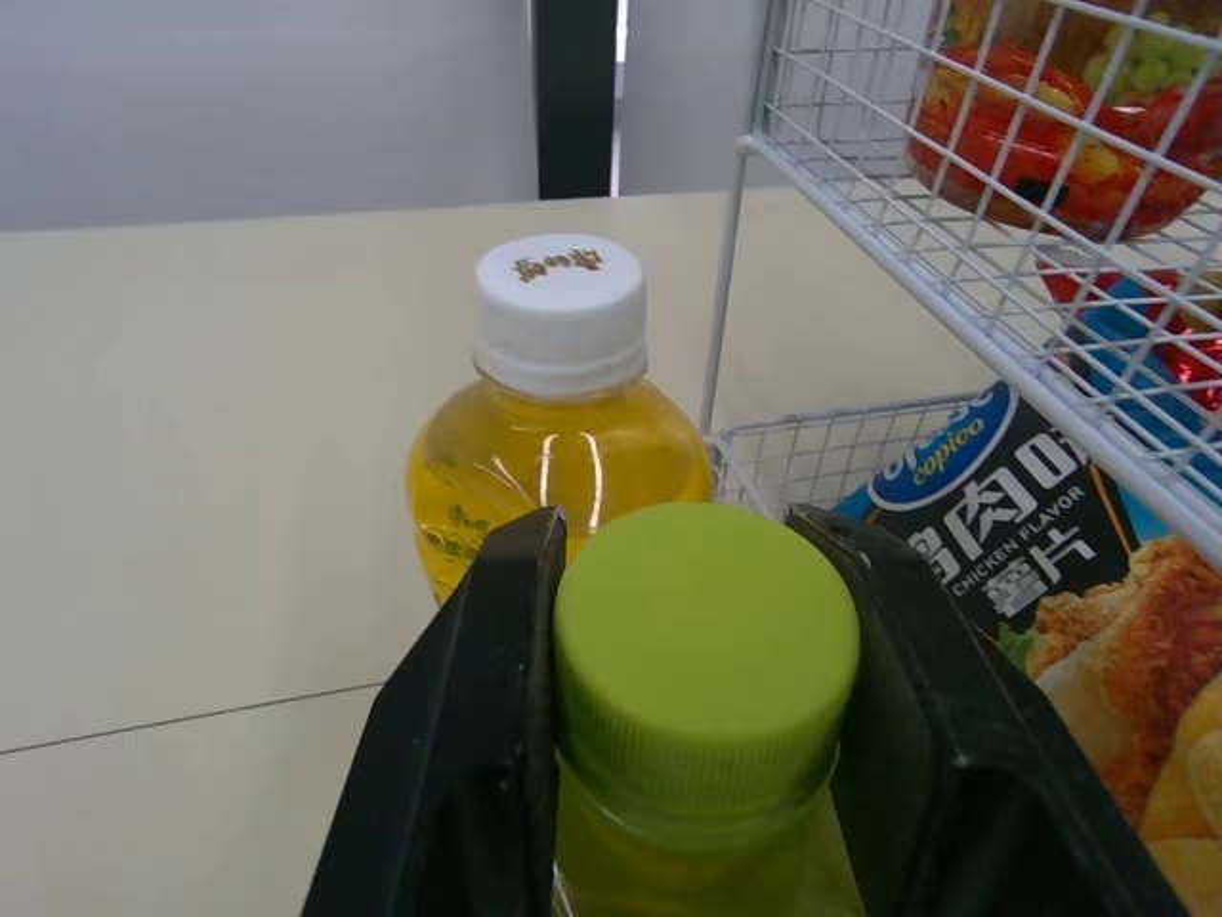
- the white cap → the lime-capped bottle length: 6.3 cm.
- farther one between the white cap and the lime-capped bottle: The white cap.
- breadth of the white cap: 2.7 cm.
